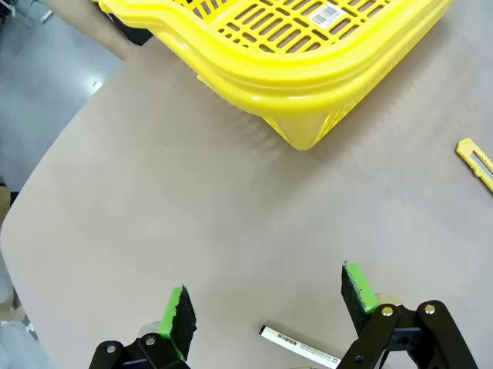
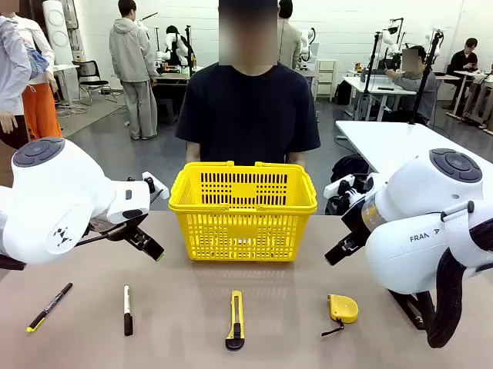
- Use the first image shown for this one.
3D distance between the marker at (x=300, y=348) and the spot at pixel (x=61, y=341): 30.7 centimeters
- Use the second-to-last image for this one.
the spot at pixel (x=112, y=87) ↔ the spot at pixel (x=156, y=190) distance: 15.1 centimeters
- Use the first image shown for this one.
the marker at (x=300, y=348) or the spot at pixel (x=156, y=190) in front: The marker at (x=300, y=348)
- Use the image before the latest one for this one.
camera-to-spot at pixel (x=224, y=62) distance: 13.4 centimeters
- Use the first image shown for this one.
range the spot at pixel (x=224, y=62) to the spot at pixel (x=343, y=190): 15.7 centimeters
